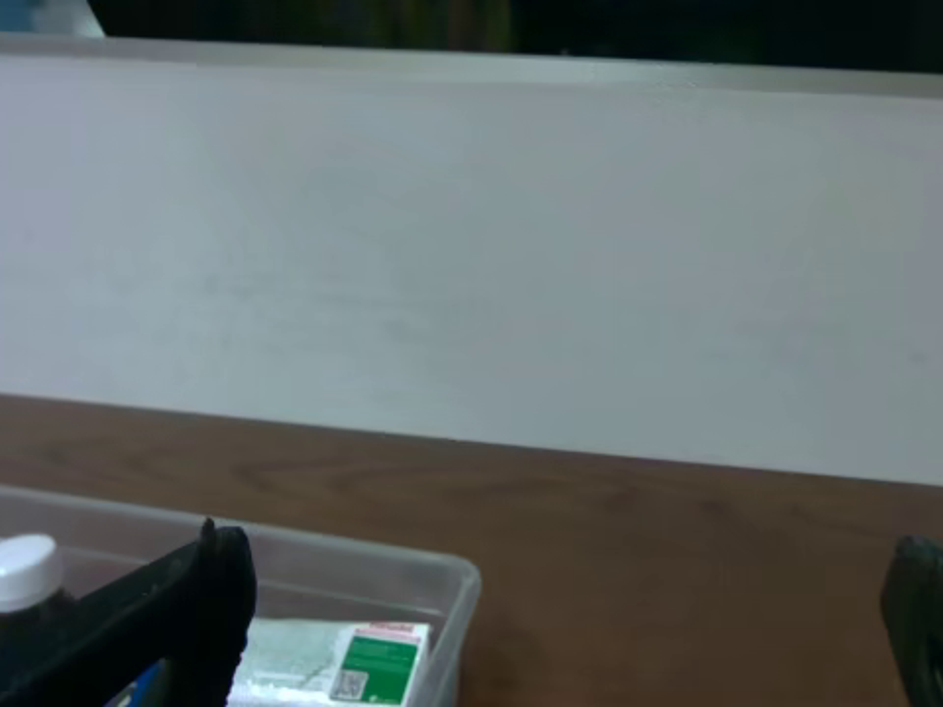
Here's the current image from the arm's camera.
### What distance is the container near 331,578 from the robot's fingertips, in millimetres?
roughly 286 mm

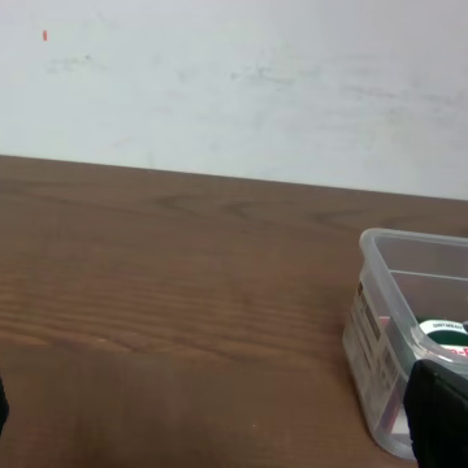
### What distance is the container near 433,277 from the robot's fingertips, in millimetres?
roughly 298 mm

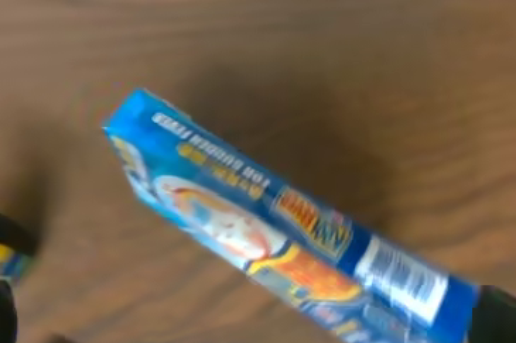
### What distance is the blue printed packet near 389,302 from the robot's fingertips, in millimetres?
roughly 101 mm

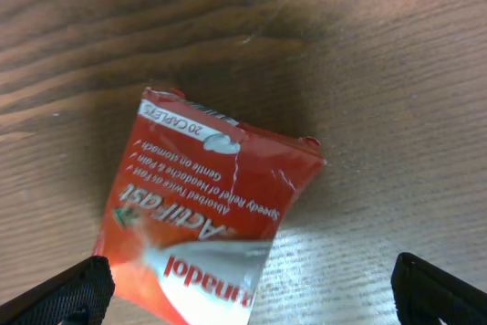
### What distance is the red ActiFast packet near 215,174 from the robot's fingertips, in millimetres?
roughly 32 mm

